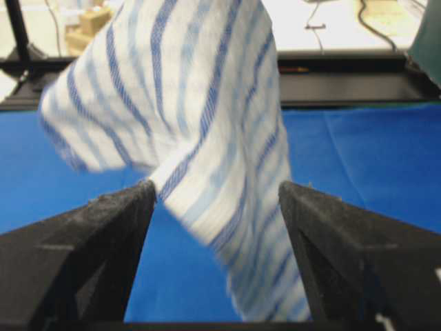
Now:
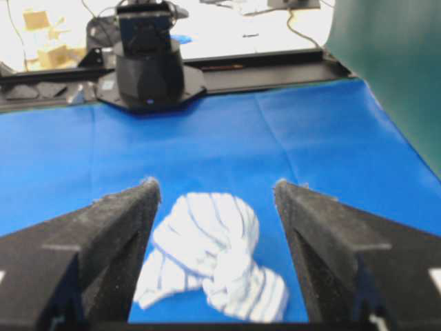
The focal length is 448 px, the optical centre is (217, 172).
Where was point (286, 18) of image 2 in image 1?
[358, 8]
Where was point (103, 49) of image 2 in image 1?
hidden
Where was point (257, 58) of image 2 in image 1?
[325, 62]
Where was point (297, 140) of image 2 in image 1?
[375, 183]
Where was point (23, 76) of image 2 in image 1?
[54, 62]
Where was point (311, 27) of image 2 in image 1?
[387, 23]
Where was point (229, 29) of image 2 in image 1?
[291, 18]
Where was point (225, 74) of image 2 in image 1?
[286, 78]
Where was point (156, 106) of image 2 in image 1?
hidden
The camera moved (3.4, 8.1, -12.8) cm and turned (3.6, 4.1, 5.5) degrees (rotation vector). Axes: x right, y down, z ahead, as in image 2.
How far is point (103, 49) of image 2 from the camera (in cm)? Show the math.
Match in image 1: hidden, so can't triangulate
Depth ≈ 94.7 cm
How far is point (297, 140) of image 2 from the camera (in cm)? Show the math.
Match in image 1: (375, 183)
Lens distortion: small
Corrected for the turn = (375, 183) rotated by (-3.6, -4.1, -5.5) degrees = (342, 197)
Disparity in y = 197 − 140 = 57 px
Pixels from centre = 197 − 172 = 25 px
Depth = (focal length × move down − pixels from centre × move ahead) / disparity = (448 × 8.1 − 25 × (-12.8)) / 57 = (3628.8 − (-320)) / 57 = 3948.8 / 57 = 69.3 cm
